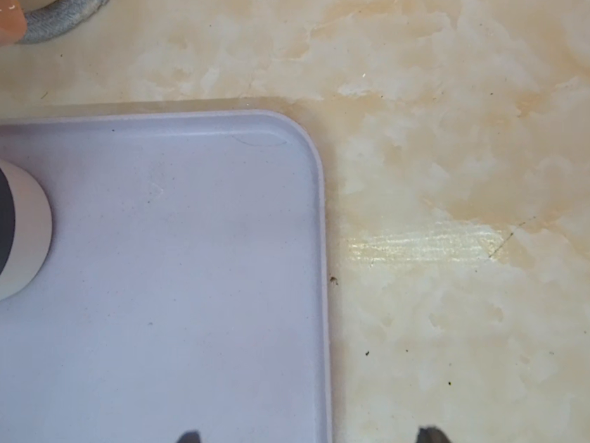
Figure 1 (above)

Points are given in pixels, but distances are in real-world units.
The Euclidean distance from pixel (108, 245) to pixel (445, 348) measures 0.18 metres.
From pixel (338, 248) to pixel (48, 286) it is 0.15 metres.
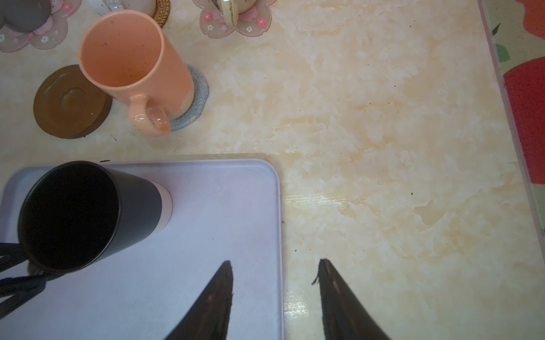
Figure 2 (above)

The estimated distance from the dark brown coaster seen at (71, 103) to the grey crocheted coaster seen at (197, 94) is 0.19 metres.
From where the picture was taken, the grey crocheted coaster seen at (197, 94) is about 0.29 metres away.
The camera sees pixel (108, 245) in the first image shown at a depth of 0.25 metres.
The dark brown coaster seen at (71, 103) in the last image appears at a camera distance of 0.29 metres.
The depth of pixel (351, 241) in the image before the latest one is 0.25 metres.
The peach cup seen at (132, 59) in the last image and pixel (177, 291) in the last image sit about 0.29 metres from each other.
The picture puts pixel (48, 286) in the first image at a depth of 0.25 metres.
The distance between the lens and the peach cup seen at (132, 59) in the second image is 0.25 metres.
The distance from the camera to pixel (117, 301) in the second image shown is 0.25 metres.
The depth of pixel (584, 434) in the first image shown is 0.23 metres.
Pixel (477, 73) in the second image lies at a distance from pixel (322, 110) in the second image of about 0.25 metres.
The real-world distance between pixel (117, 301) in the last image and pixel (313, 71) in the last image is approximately 0.40 metres.
